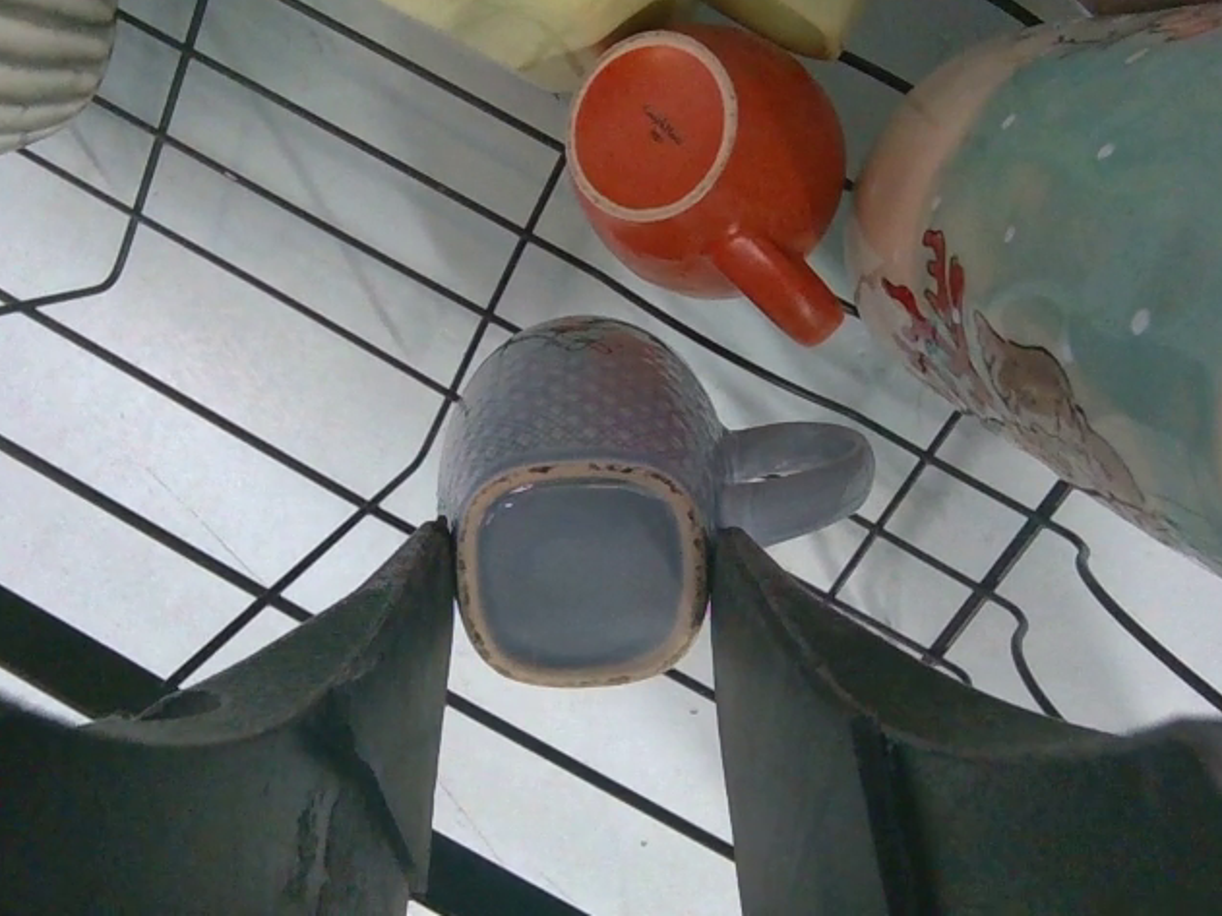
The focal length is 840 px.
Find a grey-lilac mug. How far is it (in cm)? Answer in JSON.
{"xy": [595, 469], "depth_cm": 13.3}
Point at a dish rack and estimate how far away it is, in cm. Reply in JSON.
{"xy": [264, 74], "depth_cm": 25.8}
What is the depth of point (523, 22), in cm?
16.0
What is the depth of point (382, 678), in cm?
8.7
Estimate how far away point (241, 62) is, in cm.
25.8
